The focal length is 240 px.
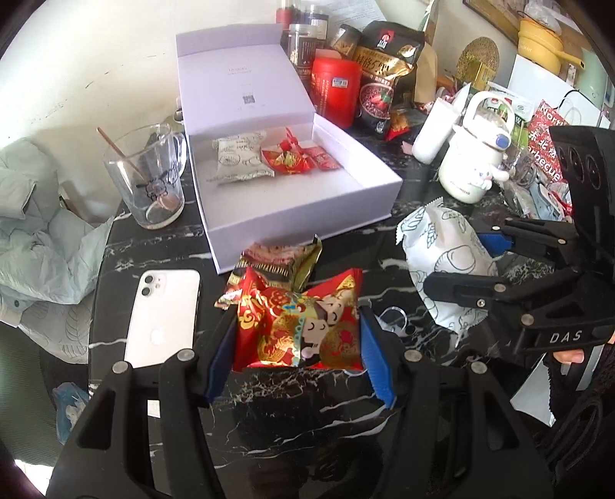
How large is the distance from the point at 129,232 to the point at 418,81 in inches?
24.75

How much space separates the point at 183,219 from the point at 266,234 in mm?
128

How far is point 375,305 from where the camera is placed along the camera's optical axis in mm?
215

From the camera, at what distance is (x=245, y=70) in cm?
34.0

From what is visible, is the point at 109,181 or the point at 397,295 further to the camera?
the point at 109,181

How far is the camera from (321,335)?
96mm

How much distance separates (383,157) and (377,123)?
10.0 centimetres

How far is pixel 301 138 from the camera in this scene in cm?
39.6

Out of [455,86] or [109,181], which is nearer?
[455,86]

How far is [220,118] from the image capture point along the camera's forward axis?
1.034 feet

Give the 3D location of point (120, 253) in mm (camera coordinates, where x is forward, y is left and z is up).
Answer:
(229, 221, -9)

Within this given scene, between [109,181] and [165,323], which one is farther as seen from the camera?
[109,181]

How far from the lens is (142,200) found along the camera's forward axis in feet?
0.697

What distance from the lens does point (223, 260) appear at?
216mm

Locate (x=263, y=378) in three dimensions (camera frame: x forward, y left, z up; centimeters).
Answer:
(16.7, 2.9, -10.7)

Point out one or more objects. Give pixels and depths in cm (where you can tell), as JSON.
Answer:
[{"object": "brown-gold packet", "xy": [285, 260], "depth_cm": 19.1}, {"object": "spoon", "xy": [121, 154]}, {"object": "red-and-gold snack packet", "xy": [304, 326], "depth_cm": 9.6}, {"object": "white phone", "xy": [162, 319], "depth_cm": 18.1}, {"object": "white character bottle", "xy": [473, 161], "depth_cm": 26.4}, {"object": "open lavender box", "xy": [369, 191], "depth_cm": 23.7}]

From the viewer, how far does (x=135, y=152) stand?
0.220m

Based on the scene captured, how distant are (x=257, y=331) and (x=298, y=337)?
18 mm
